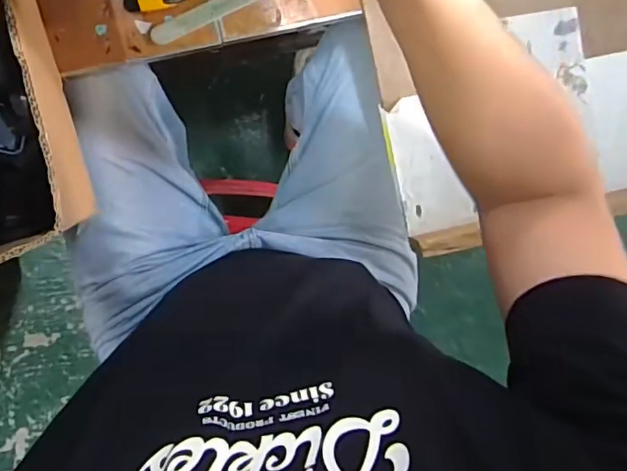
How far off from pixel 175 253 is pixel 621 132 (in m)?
0.525

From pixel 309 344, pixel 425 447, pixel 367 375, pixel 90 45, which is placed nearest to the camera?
pixel 425 447

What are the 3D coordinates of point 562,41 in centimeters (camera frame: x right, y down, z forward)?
(27.1, -21.7, 57.6)

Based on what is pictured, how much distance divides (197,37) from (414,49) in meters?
0.270

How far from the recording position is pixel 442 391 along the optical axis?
12.68 inches

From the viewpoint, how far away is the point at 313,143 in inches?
26.72

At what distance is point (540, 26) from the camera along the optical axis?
569mm

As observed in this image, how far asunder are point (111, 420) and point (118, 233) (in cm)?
29.0

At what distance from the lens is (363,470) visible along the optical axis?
0.896ft

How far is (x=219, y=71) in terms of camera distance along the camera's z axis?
114.3 centimetres

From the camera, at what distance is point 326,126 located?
0.668m

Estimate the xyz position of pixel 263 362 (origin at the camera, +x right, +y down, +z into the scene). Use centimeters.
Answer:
(-3.6, 8.2, 35.3)

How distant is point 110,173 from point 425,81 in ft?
1.205

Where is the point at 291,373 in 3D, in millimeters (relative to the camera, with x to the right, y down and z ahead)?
(-17, 86, 342)

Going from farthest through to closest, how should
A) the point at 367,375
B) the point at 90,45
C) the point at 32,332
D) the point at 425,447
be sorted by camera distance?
1. the point at 32,332
2. the point at 90,45
3. the point at 367,375
4. the point at 425,447

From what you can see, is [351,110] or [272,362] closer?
[272,362]

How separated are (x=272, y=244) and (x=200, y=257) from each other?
88 mm

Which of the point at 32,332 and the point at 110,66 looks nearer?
the point at 110,66

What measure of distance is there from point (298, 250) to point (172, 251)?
0.495ft

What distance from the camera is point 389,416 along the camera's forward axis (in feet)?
0.988

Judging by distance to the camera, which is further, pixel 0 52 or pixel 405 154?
pixel 405 154

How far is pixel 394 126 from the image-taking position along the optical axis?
0.554m

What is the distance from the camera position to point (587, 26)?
572 mm
